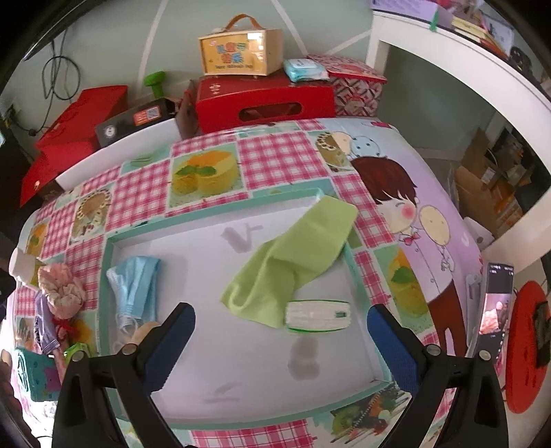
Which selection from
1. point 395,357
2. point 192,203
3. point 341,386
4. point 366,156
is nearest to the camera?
point 395,357

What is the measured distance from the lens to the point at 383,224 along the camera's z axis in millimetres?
248

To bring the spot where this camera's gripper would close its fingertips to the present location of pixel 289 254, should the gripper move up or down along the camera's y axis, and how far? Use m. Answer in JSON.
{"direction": "up", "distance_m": 0.025}

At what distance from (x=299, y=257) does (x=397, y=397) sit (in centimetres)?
18.7

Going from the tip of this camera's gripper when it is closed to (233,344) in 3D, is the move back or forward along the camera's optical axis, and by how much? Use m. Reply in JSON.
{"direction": "forward", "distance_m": 0.055}

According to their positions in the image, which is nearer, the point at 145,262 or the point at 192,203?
the point at 145,262

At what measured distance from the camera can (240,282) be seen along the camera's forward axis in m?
0.205

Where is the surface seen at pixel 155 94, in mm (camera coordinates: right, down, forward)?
(-379, -452, 444)

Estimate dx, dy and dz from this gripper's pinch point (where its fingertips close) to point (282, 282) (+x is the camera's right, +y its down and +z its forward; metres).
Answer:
(0.002, 0.001, 0.066)

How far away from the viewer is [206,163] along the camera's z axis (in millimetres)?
303

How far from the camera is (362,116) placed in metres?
0.528

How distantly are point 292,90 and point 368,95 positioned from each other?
254 mm

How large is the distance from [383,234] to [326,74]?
413 mm

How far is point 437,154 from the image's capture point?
0.953 m

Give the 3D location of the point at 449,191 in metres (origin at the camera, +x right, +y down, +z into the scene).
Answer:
(0.419, -0.128, 0.385)

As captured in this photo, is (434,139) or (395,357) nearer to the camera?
(395,357)

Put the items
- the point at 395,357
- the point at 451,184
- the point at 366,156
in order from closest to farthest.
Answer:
the point at 395,357 → the point at 366,156 → the point at 451,184

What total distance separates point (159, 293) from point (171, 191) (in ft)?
0.506

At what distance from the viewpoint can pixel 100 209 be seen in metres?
0.270

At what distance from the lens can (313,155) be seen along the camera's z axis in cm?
31.0

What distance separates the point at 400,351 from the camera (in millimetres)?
67

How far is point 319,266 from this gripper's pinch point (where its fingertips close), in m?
0.082

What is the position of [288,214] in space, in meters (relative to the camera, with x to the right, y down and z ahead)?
(0.011, -0.034, 0.254)

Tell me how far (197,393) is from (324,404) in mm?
123

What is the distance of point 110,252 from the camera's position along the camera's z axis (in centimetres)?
21.0

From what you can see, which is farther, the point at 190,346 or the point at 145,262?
the point at 145,262

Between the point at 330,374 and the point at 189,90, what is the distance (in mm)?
680
